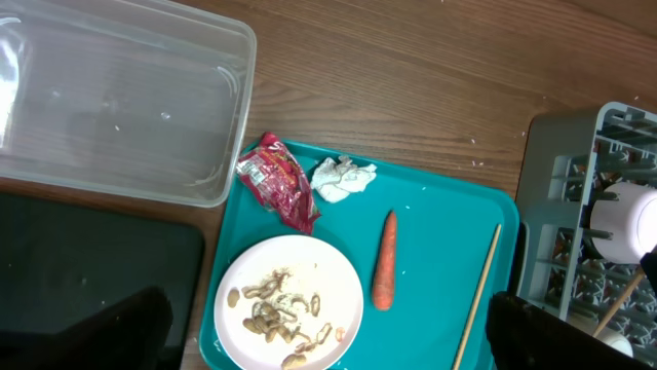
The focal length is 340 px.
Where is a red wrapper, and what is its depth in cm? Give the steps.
Pixel: (270, 171)
Edge pixels: (252, 149), (312, 226)
Apparent size = √((312 - 252)² + (226 - 149)²) = 98 px
Actual size ≈ 12.0 cm
Distance from the camera = focal length · actual size / apparent size = 340 · 12.0 / 98 = 41.6 cm
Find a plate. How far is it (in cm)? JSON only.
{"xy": [298, 255], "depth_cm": 42.8}
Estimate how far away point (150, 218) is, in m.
0.401
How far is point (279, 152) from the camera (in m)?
0.401
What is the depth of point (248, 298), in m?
0.417
